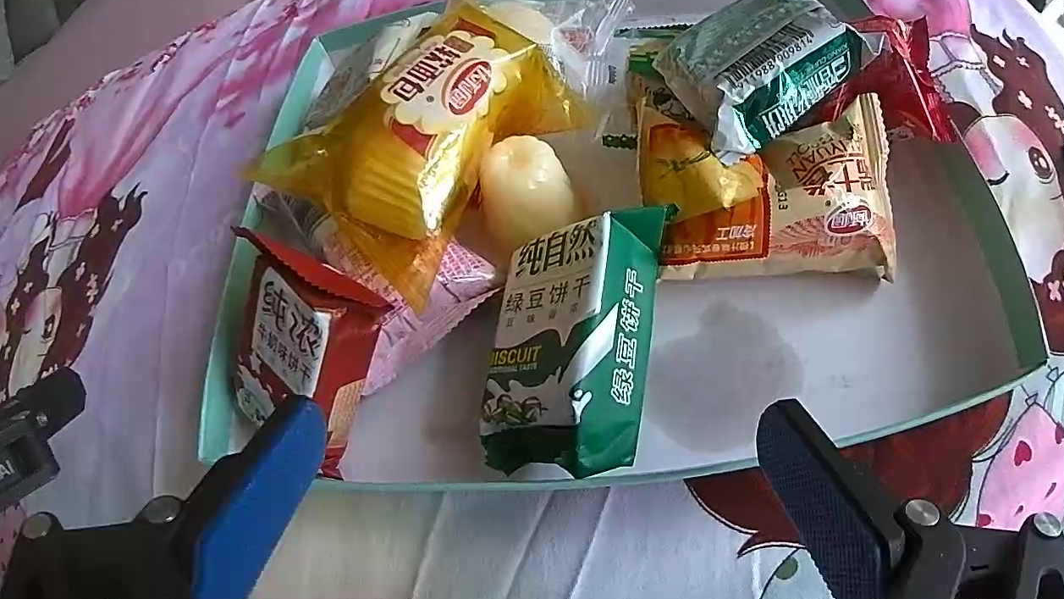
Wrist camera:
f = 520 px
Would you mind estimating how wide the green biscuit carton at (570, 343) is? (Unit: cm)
about 4.6 centimetres
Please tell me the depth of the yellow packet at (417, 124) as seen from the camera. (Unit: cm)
about 13.6 centimetres
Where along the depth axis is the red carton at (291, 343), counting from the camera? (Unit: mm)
about 138 millimetres
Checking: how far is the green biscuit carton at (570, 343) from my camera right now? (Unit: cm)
about 13.2 centimetres
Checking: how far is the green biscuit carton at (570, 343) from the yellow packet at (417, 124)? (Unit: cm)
about 7.1 centimetres
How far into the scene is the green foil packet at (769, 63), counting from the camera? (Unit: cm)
about 14.0 centimetres
